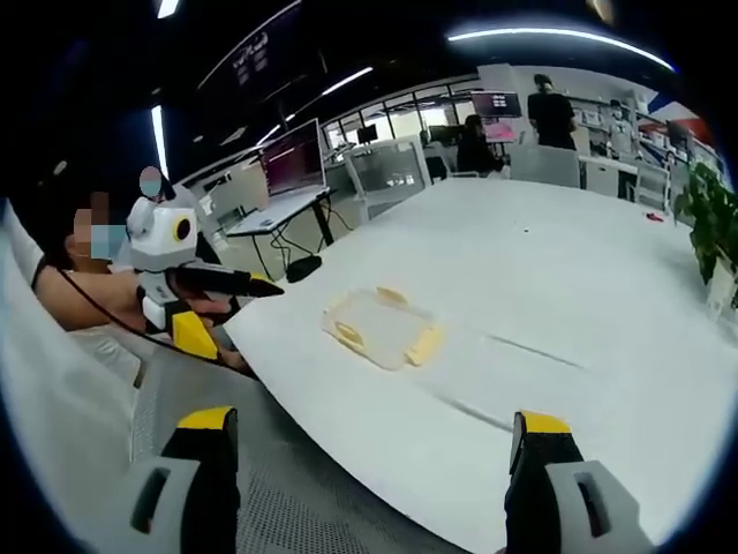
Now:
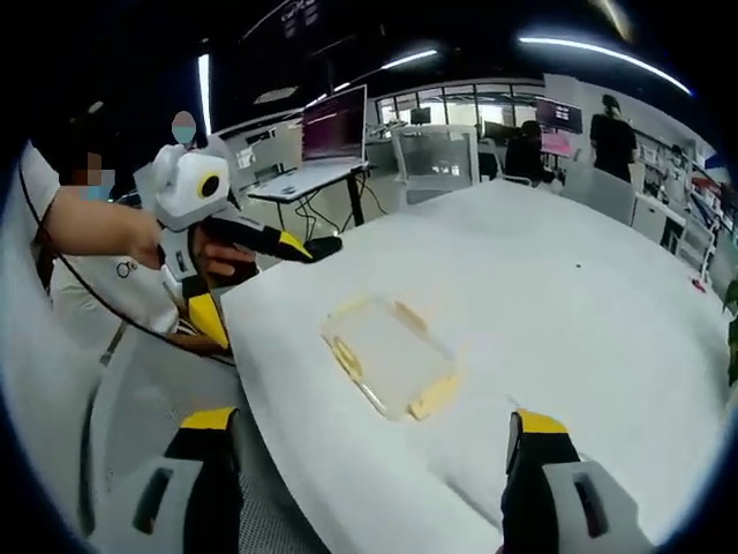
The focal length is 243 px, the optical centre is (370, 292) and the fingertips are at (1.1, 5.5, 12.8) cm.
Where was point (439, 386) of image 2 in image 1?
[426, 336]
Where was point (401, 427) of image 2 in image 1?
[403, 374]
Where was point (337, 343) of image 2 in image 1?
[338, 326]
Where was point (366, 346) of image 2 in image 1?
[361, 323]
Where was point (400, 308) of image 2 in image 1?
[382, 292]
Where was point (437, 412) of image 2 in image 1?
[431, 357]
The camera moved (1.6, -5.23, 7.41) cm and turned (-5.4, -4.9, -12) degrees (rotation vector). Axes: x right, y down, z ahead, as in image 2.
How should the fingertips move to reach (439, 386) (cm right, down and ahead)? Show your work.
Same point in image 1: (426, 336)
Lens distortion: too large to triangulate
Estimated depth ≈ 24.4 cm
Right of the camera ≈ 7.5 cm
Down from the camera ≈ 10.2 cm
From the fingertips = (right, down, depth) − fingertips = (7.5, 10.2, 24.4) − (1.1, 5.5, 12.8) = (6.4, 4.7, 11.6) cm
Would the fingertips close on that exact spot? no
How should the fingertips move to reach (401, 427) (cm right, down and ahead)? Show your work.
Same point in image 1: (403, 374)
Lens distortion: too large to triangulate
Estimated depth ≈ 21.5 cm
Right of the camera ≈ 3.2 cm
Down from the camera ≈ 13.5 cm
From the fingertips = (right, down, depth) − fingertips = (3.2, 13.5, 21.5) − (1.1, 5.5, 12.8) = (2.1, 8.0, 8.7) cm
Would the fingertips close on that exact spot? no
